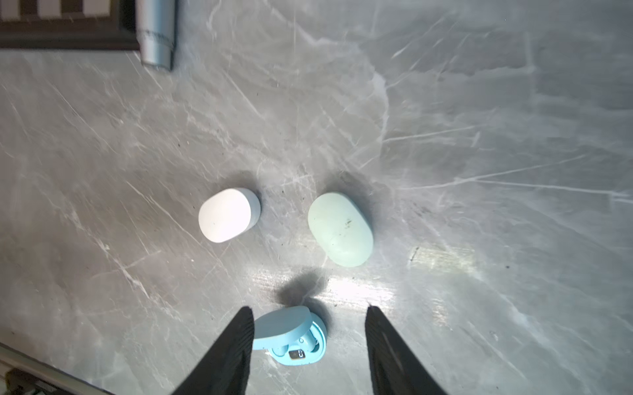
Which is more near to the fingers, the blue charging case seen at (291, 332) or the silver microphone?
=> the blue charging case
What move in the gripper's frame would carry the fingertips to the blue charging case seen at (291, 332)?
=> left by 0.5 inches, down by 3.0 inches, forward by 1.7 inches
